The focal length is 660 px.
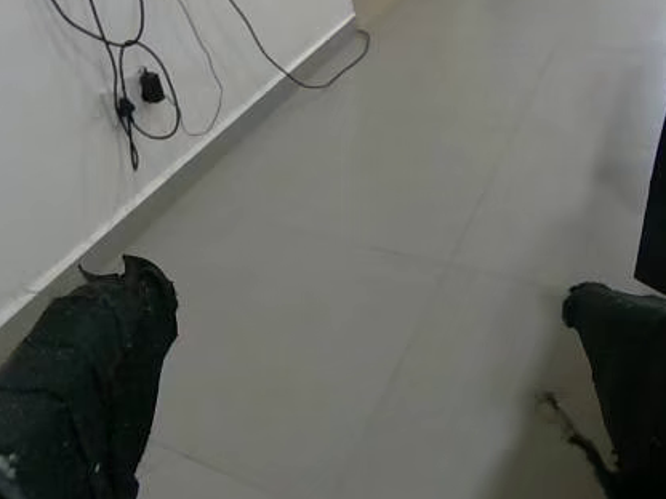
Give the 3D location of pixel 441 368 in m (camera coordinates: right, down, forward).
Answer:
(0.169, 0.186, 1.034)

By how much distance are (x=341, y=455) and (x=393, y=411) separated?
0.100 metres

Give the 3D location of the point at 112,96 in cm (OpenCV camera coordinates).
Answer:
(-41.8, -29.1, 123.3)

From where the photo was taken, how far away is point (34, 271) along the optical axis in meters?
1.174

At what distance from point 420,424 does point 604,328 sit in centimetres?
90.8

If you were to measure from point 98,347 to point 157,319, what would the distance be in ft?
0.064

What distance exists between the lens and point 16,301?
1.161m

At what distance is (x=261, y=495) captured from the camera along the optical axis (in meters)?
0.926

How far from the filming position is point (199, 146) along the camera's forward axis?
149.0 cm

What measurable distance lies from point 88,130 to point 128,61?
15.8cm

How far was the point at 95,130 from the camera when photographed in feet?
3.983

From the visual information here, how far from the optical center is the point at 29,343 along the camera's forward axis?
0.261ft

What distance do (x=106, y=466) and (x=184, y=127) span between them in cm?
141.6

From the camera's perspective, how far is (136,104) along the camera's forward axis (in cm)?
129.2

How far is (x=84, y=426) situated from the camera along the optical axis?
7.2 cm

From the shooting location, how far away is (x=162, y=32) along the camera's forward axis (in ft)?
4.265

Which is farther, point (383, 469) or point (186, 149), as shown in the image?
point (186, 149)

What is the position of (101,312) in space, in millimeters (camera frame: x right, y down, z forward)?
(-29, 8, 83)
